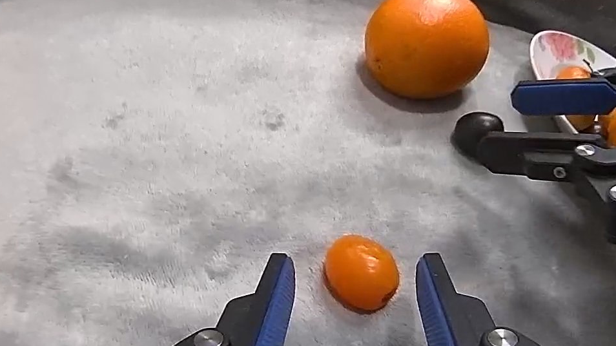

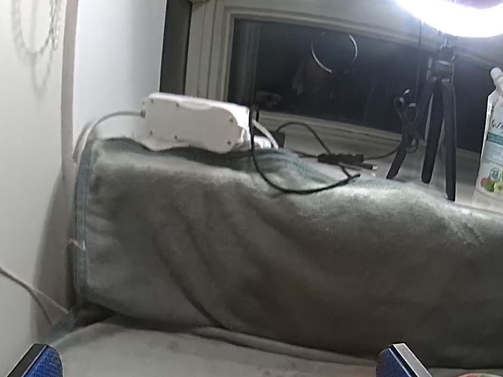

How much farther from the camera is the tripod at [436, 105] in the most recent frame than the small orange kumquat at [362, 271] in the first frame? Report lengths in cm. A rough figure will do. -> 29 cm.
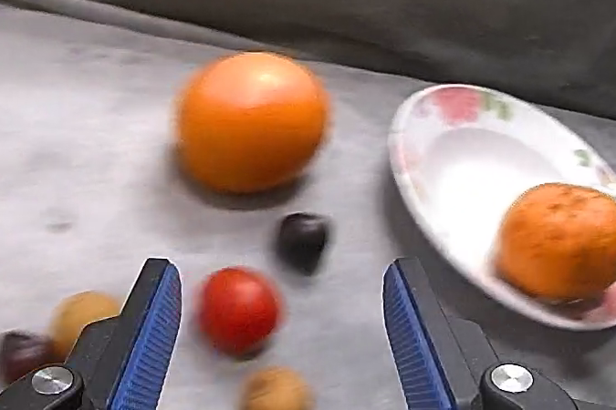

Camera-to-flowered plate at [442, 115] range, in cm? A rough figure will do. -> Approximately 34 cm.
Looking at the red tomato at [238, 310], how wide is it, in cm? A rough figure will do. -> Approximately 3 cm.
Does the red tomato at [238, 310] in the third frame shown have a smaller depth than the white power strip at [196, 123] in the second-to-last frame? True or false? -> True.
